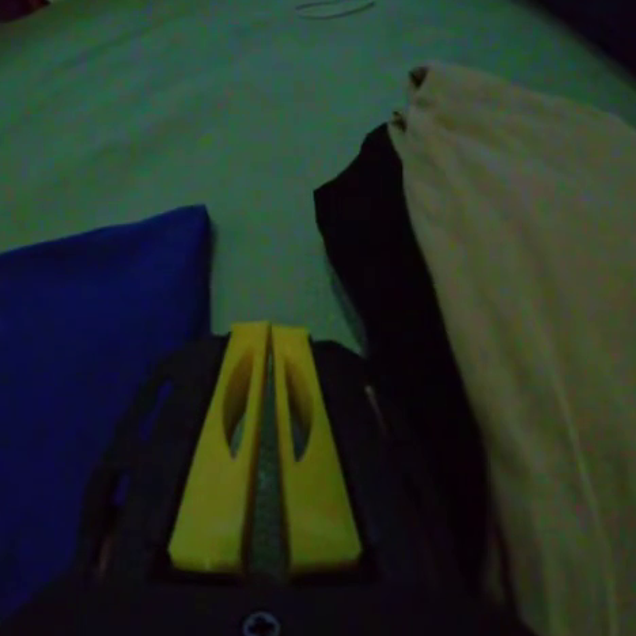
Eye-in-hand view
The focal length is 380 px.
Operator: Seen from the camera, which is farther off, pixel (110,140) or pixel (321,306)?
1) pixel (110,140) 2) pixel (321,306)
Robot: 1
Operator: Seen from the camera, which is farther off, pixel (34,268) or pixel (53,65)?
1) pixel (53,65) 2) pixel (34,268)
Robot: 1
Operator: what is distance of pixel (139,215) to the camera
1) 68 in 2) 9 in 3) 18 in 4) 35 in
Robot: 3
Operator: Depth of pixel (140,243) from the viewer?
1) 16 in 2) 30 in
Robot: 1
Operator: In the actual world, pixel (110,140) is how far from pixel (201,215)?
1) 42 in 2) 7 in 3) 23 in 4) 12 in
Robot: 4
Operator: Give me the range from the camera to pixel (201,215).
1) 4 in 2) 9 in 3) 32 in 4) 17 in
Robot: 4
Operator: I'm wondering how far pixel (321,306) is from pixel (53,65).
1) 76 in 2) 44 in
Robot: 2
